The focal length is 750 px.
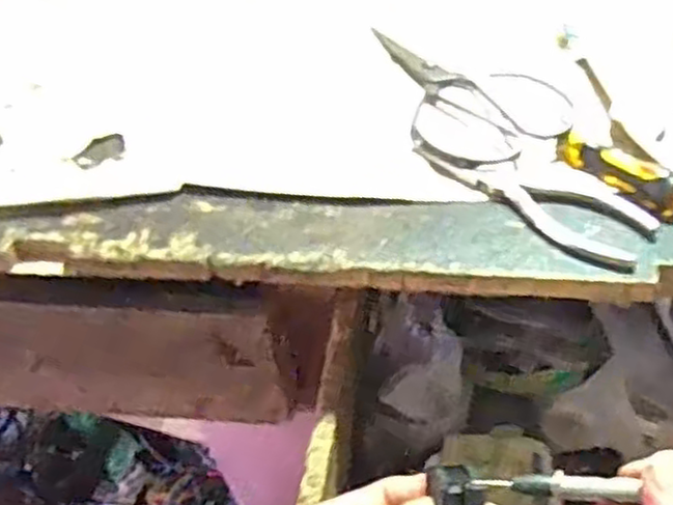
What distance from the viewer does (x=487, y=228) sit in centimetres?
42.6

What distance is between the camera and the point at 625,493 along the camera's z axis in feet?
1.013

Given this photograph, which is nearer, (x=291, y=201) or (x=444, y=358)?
(x=291, y=201)

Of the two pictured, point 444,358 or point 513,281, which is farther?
point 444,358

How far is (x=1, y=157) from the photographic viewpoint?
0.512 meters

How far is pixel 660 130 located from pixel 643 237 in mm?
89

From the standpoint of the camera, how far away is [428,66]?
1.719 ft

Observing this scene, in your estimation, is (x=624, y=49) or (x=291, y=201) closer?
(x=291, y=201)

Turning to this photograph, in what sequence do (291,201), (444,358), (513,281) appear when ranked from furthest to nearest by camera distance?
1. (444,358)
2. (291,201)
3. (513,281)

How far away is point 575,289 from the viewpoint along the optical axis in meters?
0.399

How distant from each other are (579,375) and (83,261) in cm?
33.1

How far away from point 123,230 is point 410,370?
0.204 metres

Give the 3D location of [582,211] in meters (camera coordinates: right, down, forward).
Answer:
(0.144, -0.024, 0.423)

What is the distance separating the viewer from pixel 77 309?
0.507m

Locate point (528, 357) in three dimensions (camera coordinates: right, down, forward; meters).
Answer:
(0.137, 0.074, 0.514)

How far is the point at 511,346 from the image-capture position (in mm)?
513

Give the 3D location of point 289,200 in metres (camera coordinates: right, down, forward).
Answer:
(-0.026, -0.030, 0.457)

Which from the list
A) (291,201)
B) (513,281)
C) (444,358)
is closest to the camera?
(513,281)

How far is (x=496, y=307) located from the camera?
507 millimetres

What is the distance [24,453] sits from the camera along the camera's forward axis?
993 mm

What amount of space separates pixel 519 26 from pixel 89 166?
0.326 m

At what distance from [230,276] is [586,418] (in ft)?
0.885

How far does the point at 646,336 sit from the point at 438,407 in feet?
0.505
